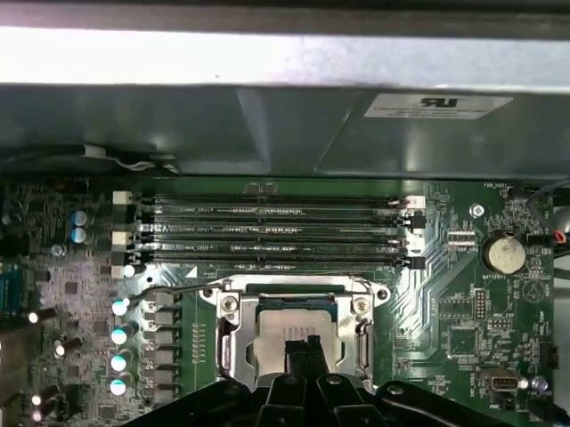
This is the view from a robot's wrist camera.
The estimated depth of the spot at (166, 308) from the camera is 7.4 inches.
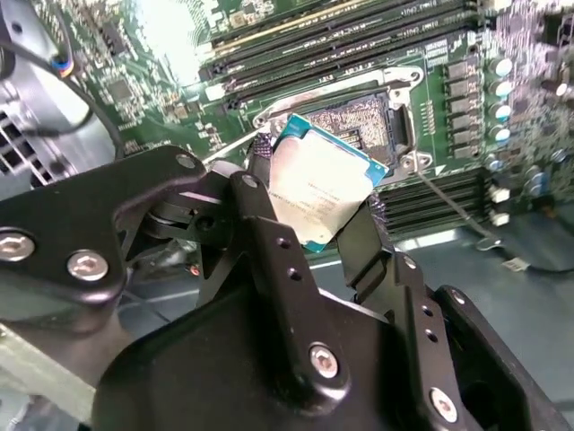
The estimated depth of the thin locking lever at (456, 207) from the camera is 9.8 inches.
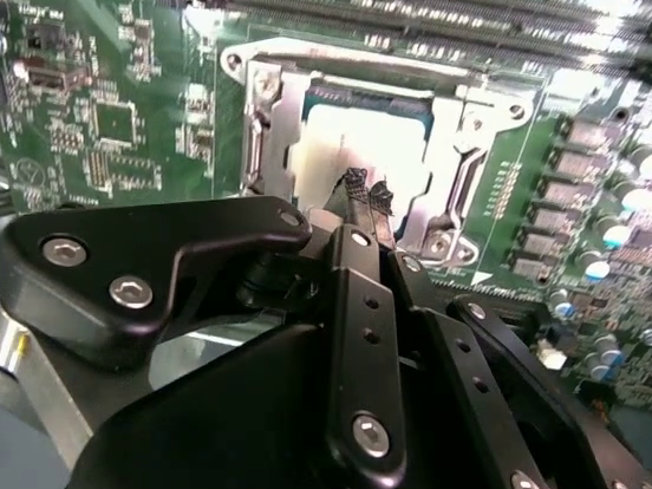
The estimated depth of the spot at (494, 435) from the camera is 2.8 inches.
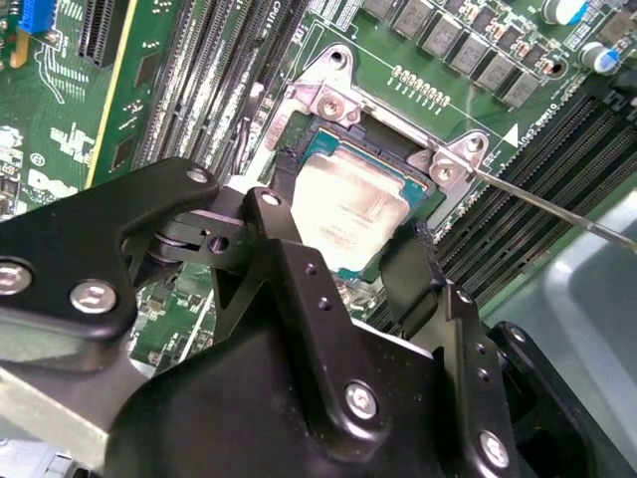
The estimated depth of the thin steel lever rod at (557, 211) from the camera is 4.0 inches.
